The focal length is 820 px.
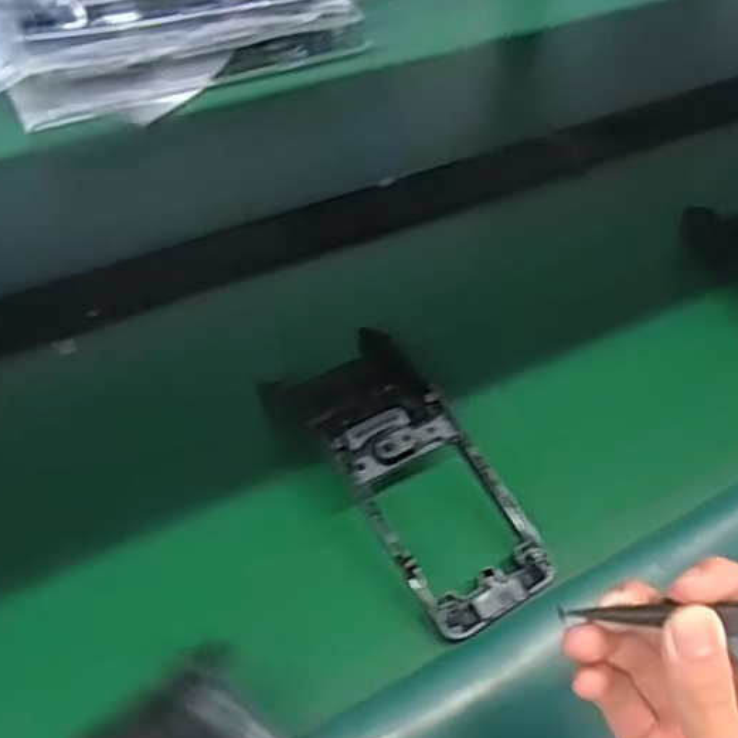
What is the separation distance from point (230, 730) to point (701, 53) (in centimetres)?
111.5

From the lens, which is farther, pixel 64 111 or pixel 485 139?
pixel 485 139

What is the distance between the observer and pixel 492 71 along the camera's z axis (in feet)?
3.547

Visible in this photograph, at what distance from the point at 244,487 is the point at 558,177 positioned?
35.9 centimetres

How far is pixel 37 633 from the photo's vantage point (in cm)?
51.3

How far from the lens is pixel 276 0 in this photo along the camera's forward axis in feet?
2.505

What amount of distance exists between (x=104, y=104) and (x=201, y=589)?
0.396 metres

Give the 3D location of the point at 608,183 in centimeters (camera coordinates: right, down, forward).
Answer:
(19.8, -15.0, 69.0)

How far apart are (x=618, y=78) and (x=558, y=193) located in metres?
0.520

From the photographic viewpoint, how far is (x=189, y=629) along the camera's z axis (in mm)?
574

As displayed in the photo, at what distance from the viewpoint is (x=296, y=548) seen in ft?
2.031

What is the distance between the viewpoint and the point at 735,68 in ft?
3.790

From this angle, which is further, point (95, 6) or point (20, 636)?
point (95, 6)

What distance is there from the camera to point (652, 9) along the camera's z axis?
1101 millimetres

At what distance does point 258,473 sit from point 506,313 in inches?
9.34

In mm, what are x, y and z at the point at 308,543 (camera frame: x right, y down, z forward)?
(-47, 136, 623)

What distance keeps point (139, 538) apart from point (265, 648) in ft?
0.424

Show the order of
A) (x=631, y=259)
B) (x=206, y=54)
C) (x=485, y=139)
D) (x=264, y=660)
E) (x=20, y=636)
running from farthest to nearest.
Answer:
1. (x=485, y=139)
2. (x=206, y=54)
3. (x=631, y=259)
4. (x=264, y=660)
5. (x=20, y=636)

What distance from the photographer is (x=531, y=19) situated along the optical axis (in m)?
0.998

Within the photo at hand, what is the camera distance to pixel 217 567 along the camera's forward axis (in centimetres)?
59.1

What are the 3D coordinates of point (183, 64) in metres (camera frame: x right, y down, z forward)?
(-0.153, -0.249, 0.729)

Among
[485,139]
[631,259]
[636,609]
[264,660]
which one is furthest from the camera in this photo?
[485,139]

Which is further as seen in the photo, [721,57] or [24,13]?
[721,57]
